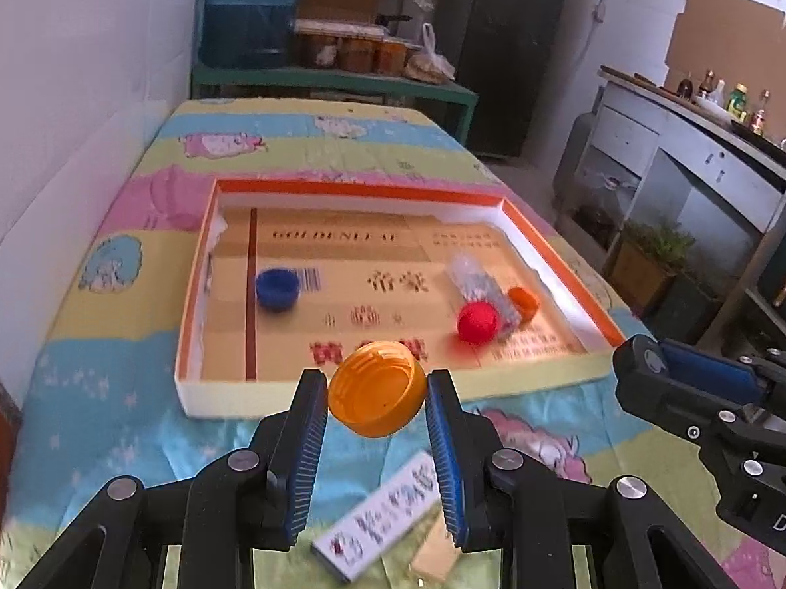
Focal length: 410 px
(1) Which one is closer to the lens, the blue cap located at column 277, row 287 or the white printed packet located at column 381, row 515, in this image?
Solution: The white printed packet
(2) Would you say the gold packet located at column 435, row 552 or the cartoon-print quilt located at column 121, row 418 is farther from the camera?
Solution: The cartoon-print quilt
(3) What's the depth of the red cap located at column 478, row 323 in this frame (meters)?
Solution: 0.277 meters
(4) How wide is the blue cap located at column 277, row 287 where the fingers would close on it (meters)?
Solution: 0.030 meters
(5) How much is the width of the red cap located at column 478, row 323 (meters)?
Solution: 0.033 meters
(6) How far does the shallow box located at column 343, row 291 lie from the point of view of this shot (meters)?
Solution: 0.299 meters
